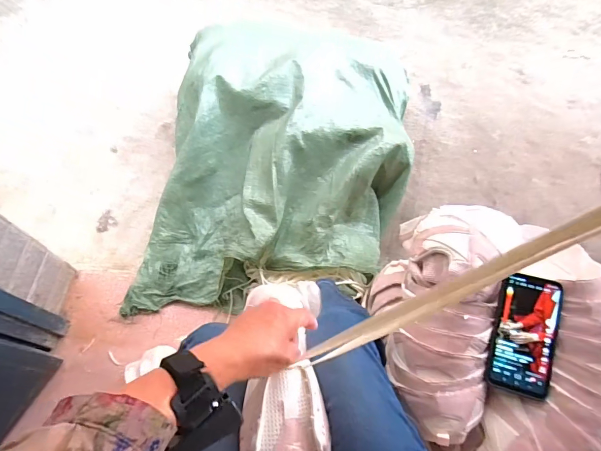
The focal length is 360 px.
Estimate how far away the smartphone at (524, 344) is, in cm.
51.3
